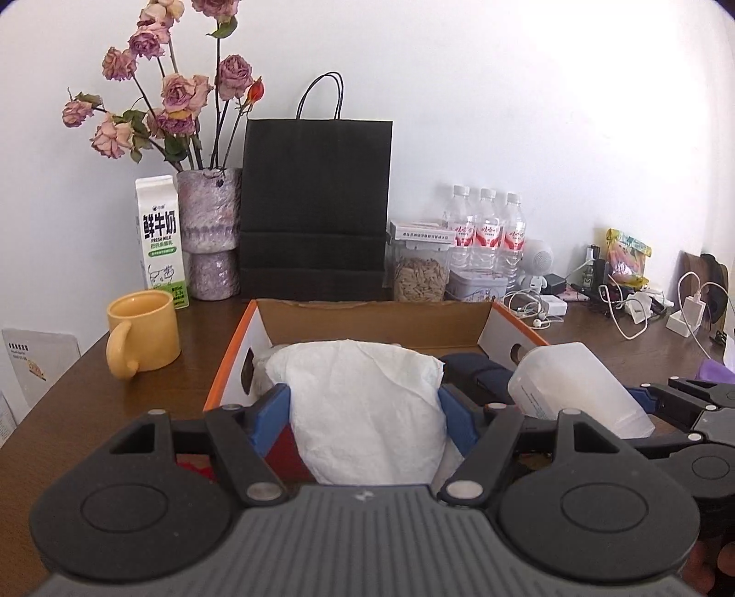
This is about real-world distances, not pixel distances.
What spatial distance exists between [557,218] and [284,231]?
2.044 ft

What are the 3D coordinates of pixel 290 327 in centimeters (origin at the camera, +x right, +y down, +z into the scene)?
(-9.6, 2.7, 43.2)

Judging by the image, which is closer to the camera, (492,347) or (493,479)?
(493,479)

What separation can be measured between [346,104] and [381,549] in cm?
69.9

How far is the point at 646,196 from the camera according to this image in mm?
709

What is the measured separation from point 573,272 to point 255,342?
2.539 feet

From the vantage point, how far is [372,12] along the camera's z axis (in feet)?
1.690

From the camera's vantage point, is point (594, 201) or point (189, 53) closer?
point (189, 53)

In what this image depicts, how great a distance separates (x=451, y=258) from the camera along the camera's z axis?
0.671m

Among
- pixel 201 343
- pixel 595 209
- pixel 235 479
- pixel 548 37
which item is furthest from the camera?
pixel 595 209

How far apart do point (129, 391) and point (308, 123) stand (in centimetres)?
48.1

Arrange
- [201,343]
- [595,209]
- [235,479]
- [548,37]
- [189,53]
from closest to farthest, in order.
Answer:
1. [235,479]
2. [201,343]
3. [189,53]
4. [548,37]
5. [595,209]

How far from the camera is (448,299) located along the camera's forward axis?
25.34 inches

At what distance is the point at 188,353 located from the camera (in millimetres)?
414

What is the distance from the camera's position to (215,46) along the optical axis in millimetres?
507

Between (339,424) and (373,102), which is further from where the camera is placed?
(373,102)

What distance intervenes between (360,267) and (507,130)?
1.479ft

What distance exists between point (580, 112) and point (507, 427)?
0.886 meters

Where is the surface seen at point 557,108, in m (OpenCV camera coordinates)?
(0.454, -0.467, 0.615)

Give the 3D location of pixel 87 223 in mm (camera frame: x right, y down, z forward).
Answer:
(-656, -196, 596)

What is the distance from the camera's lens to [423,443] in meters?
0.129

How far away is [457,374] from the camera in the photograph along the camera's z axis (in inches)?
13.92

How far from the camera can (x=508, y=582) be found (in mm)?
35
